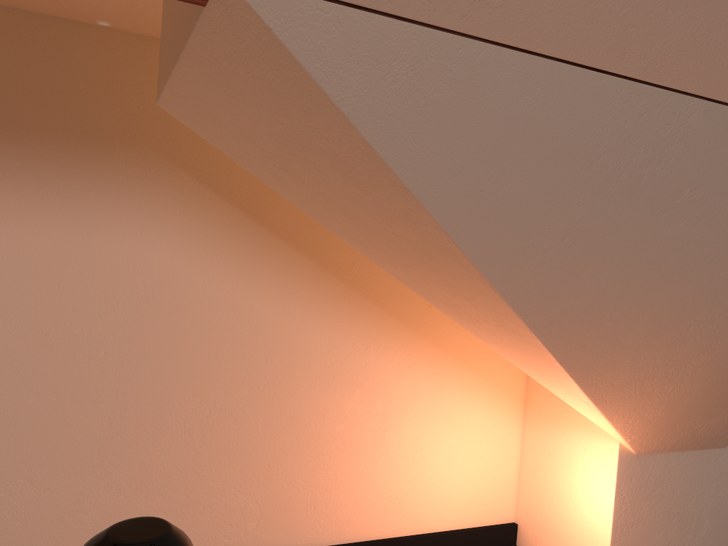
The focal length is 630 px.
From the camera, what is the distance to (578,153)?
50.5 inches

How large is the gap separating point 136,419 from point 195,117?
1119 mm

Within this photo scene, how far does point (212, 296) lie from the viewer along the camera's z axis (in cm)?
222

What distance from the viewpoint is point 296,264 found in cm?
234

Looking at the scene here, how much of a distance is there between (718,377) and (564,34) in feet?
5.04

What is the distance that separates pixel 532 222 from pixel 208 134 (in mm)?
826

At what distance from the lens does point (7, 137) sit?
194cm

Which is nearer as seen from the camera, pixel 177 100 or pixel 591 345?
pixel 177 100

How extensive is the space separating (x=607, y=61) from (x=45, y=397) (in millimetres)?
1868

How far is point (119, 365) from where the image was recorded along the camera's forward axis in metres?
2.11

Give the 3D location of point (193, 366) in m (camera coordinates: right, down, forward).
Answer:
(-0.60, 0.24, 2.21)

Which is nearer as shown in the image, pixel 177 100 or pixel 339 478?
pixel 177 100

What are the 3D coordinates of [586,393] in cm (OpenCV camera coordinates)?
(69, 30, 195)

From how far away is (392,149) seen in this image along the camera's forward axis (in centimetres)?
115

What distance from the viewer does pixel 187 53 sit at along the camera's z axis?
120 centimetres

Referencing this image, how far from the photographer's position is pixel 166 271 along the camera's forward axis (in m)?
2.15

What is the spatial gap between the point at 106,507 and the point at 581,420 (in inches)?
70.8

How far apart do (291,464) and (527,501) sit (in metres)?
1.11

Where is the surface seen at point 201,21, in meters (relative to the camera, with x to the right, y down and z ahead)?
(-0.27, -0.46, 1.05)

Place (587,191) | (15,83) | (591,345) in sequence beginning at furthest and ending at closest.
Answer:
(15,83), (591,345), (587,191)

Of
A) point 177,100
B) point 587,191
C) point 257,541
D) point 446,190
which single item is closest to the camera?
point 446,190

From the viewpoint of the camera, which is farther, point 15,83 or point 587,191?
point 15,83

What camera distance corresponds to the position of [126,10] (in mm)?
1927
